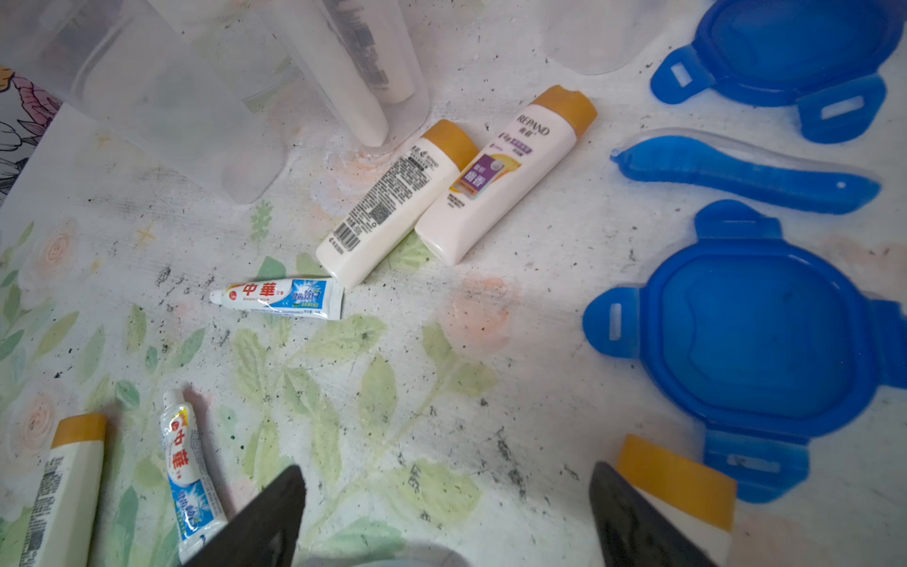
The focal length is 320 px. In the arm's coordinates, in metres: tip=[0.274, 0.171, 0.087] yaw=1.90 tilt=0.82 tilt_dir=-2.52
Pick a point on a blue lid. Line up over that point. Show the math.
Blue lid: at (751, 329)
Spot straight below the gripper: (491, 447)
Offset right in the image ≈ 0.121 m
Offset up in the image ≈ 0.051 m
Image right, in the arm's axes = (cos(yaw), sin(yaw)) = (cos(1.90), sin(1.90)) = (-0.323, 0.946)
Image up, in the arm's axes = (-sin(yaw), cos(yaw)) = (-0.946, -0.323)
Move = offset right × image right + offset up × image up = 0.121 × (-0.323, 0.946) + 0.051 × (-0.946, -0.323) = (-0.087, 0.098) m
New position = tip + move = (0.274, 0.171) + (-0.087, 0.098) = (0.187, 0.269) m
Length of the move = √((-0.087)² + 0.098²) = 0.131 m
Lined up before moving (within 0.02 m)? 0.131 ≥ 0.02, so no
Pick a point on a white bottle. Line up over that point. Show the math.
White bottle: at (536, 138)
Spot straight below the gripper: (491, 447)
Offset right in the image ≈ 0.036 m
Offset up in the image ≈ 0.155 m
Image right, in the arm's axes = (cos(yaw), sin(yaw)) = (cos(1.90), sin(1.90)) = (-0.323, 0.946)
Image up, in the arm's axes = (-sin(yaw), cos(yaw)) = (-0.946, -0.323)
Move = offset right × image right + offset up × image up = 0.036 × (-0.323, 0.946) + 0.155 × (-0.946, -0.323) = (-0.158, -0.016) m
New position = tip + move = (0.274, 0.171) + (-0.158, -0.016) = (0.116, 0.155) m
Length of the move = √((-0.158)² + (-0.016)²) = 0.159 m
Lined up before moving (within 0.02 m)? 0.159 ≥ 0.02, so no
